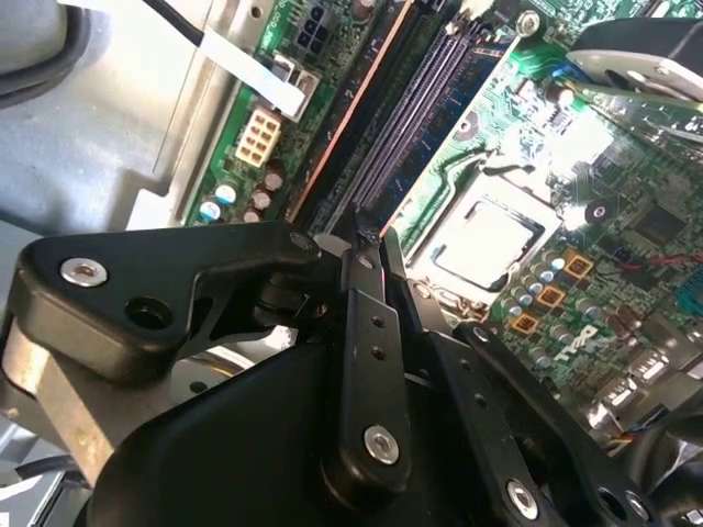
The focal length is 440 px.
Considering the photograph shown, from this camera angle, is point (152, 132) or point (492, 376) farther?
point (152, 132)

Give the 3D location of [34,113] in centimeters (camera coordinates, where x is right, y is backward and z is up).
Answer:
(-12.7, -17.4, 6.0)

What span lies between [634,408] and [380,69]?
0.218m

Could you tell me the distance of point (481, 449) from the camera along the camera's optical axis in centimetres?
7.1

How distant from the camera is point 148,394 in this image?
0.222 ft

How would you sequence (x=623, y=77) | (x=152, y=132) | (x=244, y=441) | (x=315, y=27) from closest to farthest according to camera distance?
(x=244, y=441) < (x=623, y=77) < (x=315, y=27) < (x=152, y=132)

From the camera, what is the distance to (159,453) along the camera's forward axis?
5.4 centimetres

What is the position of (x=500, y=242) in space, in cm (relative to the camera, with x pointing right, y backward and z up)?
(6.6, -19.0, 0.9)

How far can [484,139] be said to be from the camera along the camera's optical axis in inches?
6.75

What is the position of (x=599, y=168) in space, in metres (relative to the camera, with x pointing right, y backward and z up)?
(0.104, -0.180, 0.039)

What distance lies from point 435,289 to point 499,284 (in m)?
0.029

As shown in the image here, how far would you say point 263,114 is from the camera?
0.496ft

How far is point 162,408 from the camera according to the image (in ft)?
0.220

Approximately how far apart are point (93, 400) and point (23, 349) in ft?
0.052

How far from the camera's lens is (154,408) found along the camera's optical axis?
0.066m

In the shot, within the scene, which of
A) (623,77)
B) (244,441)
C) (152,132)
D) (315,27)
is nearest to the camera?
(244,441)

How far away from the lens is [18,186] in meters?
0.187

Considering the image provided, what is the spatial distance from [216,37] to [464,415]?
130 millimetres

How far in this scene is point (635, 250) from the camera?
202 mm

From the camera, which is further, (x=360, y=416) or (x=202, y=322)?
(x=202, y=322)

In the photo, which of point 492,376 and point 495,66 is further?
point 495,66

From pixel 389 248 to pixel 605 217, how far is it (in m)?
0.109
